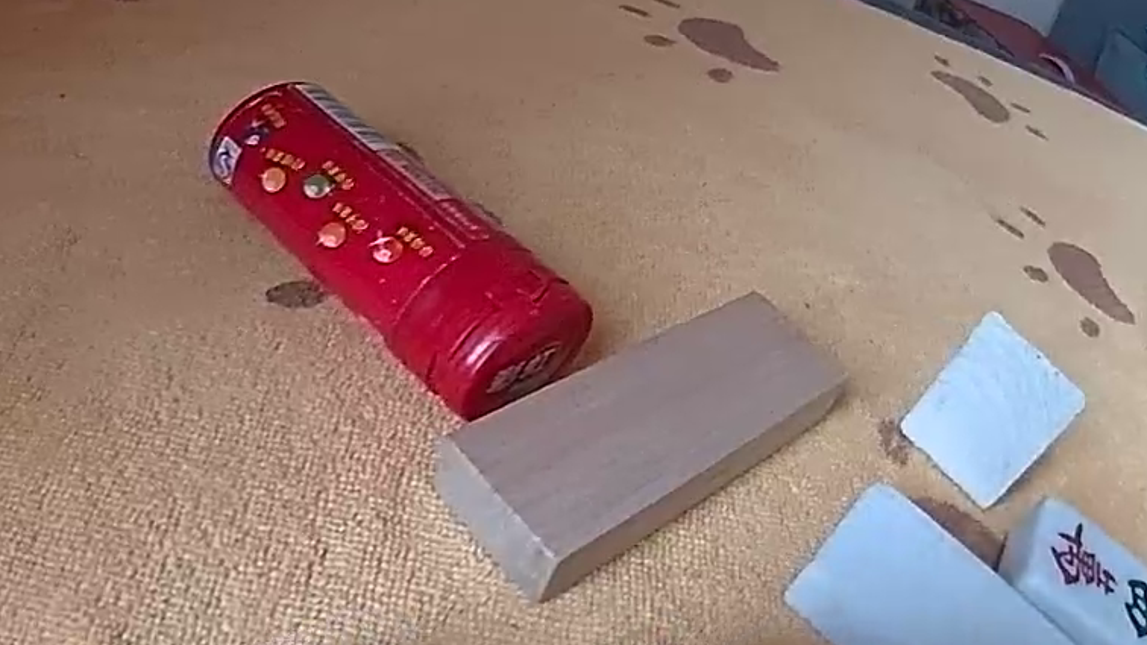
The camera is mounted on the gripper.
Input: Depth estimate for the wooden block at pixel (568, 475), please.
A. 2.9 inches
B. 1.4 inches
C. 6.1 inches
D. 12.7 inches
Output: C
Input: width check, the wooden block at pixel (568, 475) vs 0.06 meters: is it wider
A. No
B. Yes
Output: A
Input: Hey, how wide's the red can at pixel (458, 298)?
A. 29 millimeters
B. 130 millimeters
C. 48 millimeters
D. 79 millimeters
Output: A
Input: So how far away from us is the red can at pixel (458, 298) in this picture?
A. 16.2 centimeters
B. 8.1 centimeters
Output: A
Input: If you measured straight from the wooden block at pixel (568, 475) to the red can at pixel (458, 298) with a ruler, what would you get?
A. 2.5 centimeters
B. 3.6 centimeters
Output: B
